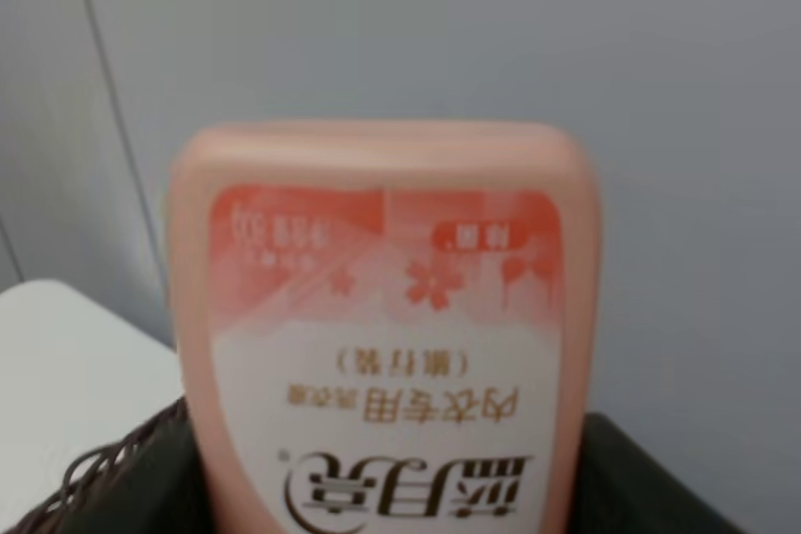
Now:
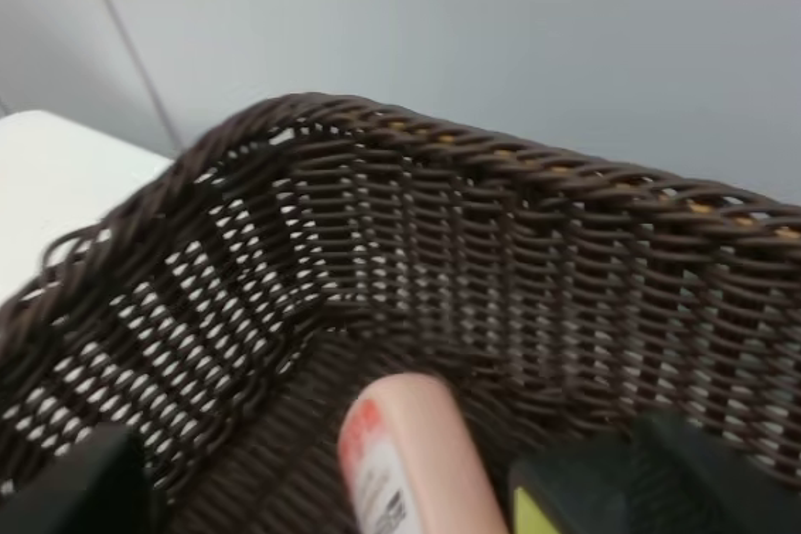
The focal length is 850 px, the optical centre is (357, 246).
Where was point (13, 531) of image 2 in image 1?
on the gripper
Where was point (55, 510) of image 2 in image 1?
on the gripper
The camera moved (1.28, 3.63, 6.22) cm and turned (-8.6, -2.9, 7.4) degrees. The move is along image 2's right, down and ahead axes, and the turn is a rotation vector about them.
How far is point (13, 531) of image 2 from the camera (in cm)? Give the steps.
Same point in image 1: it moves with the camera, so can't triangulate
Depth ≈ 10.2 cm
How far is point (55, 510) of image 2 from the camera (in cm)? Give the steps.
Same point in image 1: it moves with the camera, so can't triangulate
Depth ≈ 10.5 cm
